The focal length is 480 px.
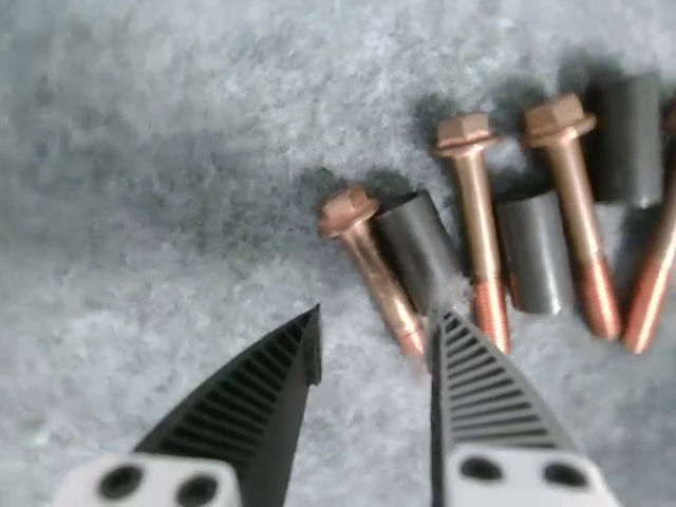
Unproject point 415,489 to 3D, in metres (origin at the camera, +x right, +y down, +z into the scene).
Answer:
(0.026, 0.079, 0.160)

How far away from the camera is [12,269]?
144 mm

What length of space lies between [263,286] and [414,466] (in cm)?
7.8

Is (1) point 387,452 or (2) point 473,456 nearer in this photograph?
(2) point 473,456

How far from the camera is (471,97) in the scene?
5.41 inches

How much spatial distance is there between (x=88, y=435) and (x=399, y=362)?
0.104 m

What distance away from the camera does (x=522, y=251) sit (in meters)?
0.134

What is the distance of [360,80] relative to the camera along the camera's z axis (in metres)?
0.137

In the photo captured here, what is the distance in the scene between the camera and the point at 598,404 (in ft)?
0.508

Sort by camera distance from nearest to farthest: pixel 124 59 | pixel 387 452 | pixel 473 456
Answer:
pixel 473 456, pixel 124 59, pixel 387 452

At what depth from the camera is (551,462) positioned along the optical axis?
7.4 cm

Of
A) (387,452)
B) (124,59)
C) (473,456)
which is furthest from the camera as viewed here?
(387,452)

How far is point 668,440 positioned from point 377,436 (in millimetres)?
96

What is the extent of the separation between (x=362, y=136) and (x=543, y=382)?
3.82 inches

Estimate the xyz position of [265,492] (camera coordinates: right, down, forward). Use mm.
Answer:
(-13, 44, 88)

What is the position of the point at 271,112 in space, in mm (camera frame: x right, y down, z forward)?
(-19, -41, 138)

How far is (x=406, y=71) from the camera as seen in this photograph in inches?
5.36

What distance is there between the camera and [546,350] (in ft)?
0.497

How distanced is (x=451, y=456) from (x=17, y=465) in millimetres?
152

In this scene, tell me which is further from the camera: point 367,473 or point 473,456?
point 367,473

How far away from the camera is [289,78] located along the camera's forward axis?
5.37 inches

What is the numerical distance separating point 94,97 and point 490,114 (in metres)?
0.114

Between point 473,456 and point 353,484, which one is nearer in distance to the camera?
point 473,456
